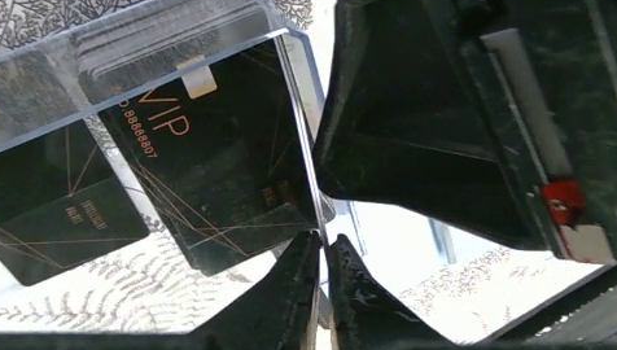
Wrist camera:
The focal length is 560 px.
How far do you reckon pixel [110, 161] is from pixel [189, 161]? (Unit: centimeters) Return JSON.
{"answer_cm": 4.6}
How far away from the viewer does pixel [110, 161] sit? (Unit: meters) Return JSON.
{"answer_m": 0.206}
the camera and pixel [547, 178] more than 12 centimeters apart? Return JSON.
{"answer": false}
